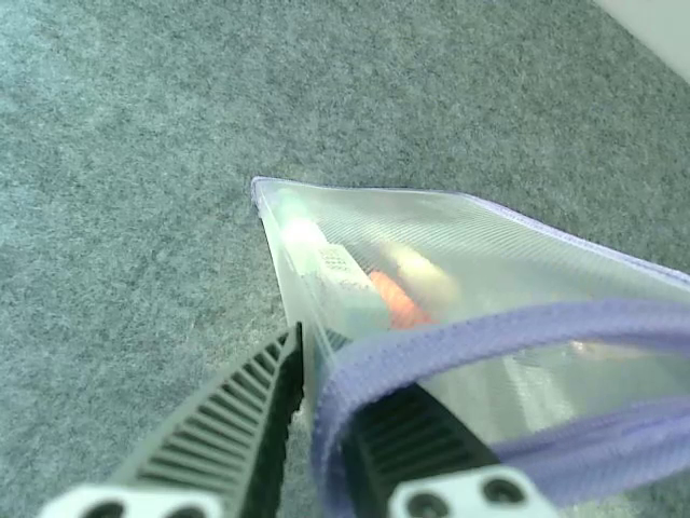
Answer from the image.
(1) Could you estimate how far the point at column 80, row 277 is from the camera? Reply in plain English.
Solution: Maybe 25.2 cm.
(2) Could you estimate how far the point at column 132, row 471 is from the camera? Reply in plain English.
Solution: Maybe 8.2 cm.
(3) Could you estimate how far the point at column 544, row 195 is from the camera? Reply in plain English.
Solution: Maybe 34.3 cm.
(4) Could you estimate how far the point at column 618, row 101 is from the camera? Reply in plain English.
Solution: Maybe 37.3 cm.
(5) Could you estimate how far the point at column 216, row 207 is from the camera? Reply in plain English.
Solution: Maybe 27.6 cm.
(6) Could you estimate how far the point at column 9, row 450 is from the camera? Reply in plain English.
Solution: Maybe 23.4 cm.
(7) depth of the point at column 486, row 206
Reply in plain English.
Solution: I'd say 32.3 cm.
